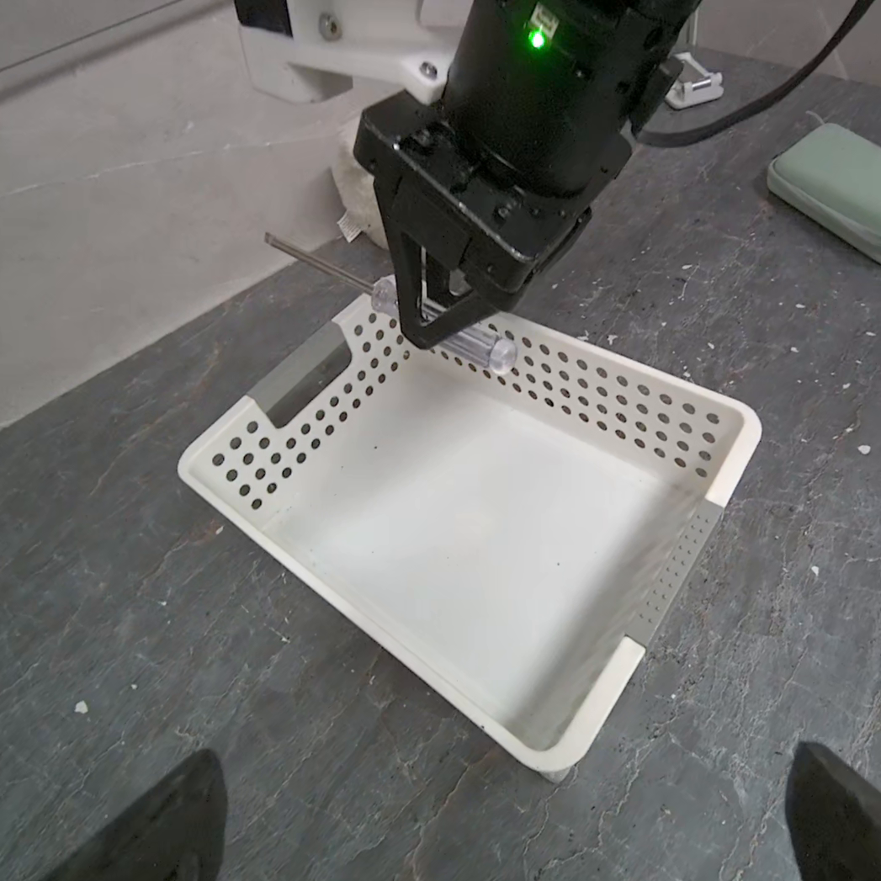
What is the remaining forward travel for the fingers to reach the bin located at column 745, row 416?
Approx. 23.0 centimeters.
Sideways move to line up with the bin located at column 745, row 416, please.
13.3 centimeters to the right, more or less.
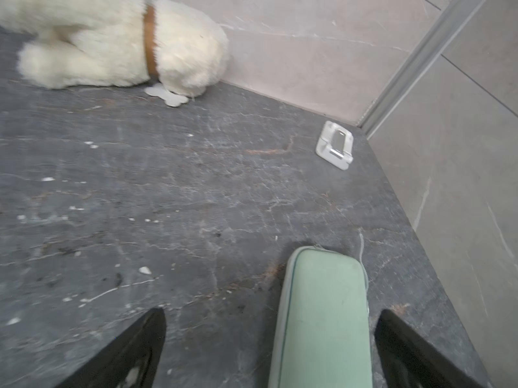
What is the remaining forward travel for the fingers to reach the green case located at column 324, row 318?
Approx. 6.2 centimeters.
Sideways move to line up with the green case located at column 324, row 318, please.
3.9 centimeters to the right, more or less.
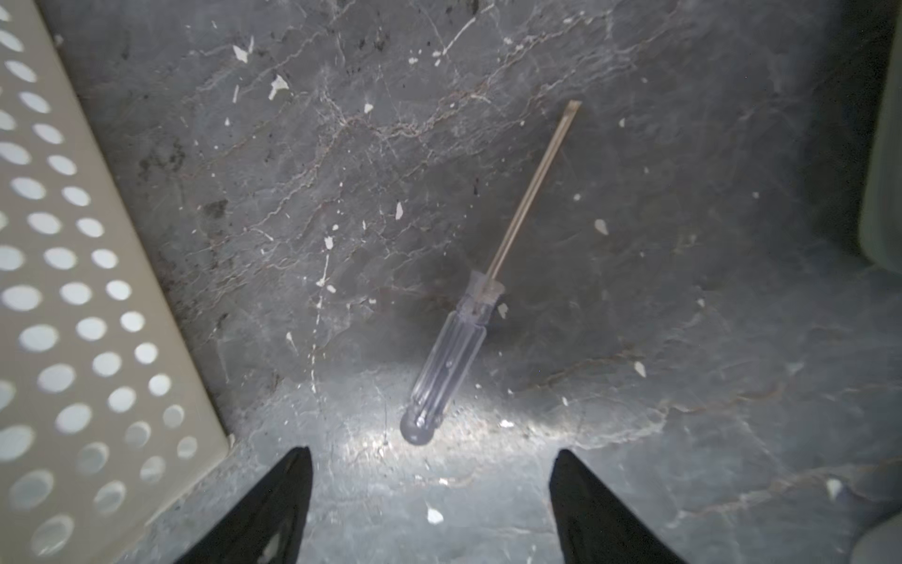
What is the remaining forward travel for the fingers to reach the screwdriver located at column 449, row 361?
Approx. 5.2 centimeters.
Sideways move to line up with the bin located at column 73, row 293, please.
15.0 centimeters to the left, more or less.
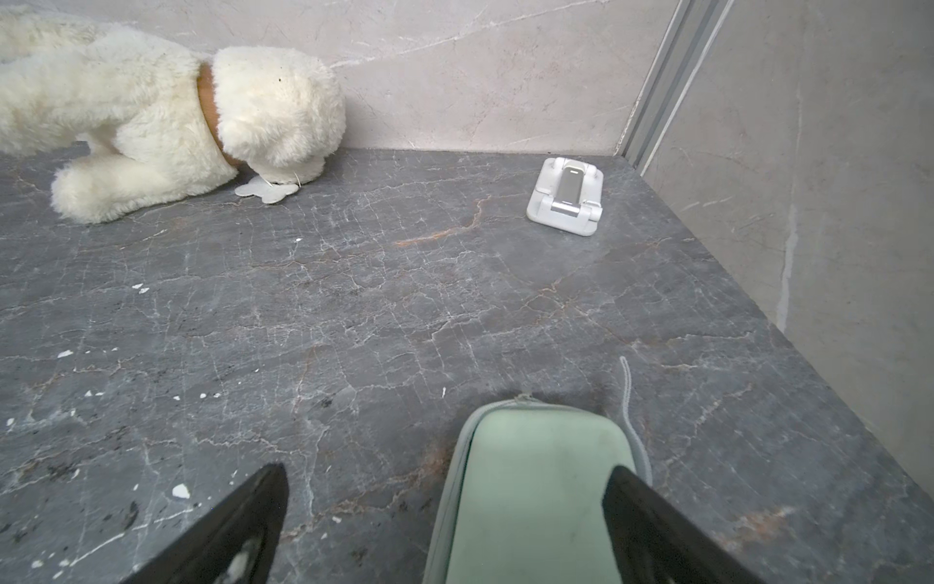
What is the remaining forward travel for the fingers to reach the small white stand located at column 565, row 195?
Approx. 26.8 centimeters.
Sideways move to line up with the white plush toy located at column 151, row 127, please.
23.3 centimeters to the left, more or less.
